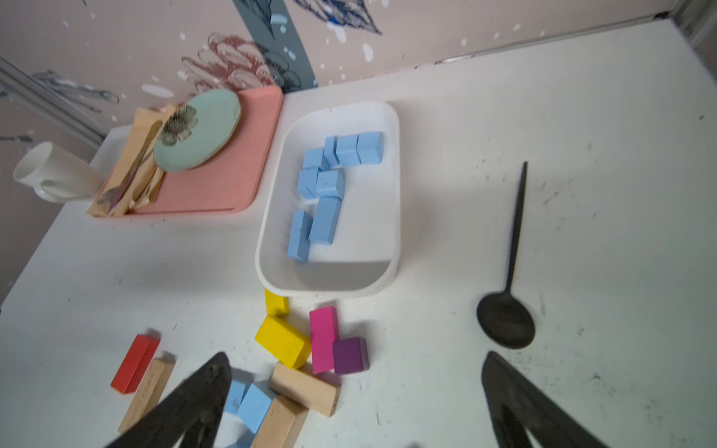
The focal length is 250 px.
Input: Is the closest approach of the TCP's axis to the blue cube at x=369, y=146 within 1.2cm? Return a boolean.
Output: False
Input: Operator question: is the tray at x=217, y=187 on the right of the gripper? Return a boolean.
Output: False
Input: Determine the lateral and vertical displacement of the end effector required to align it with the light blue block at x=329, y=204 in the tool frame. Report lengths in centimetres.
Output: Left by 3.9cm, down by 4.7cm.
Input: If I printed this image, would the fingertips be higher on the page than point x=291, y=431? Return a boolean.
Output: True.
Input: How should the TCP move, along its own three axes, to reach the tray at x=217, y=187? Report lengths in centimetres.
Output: Left by 24.7cm, down by 6.0cm, forward by 35.6cm.
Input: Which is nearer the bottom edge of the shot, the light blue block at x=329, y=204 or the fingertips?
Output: The fingertips.
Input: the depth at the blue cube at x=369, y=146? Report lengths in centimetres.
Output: Around 35.0cm.
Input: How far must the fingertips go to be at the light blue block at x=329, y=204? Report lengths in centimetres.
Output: Around 26.4cm.
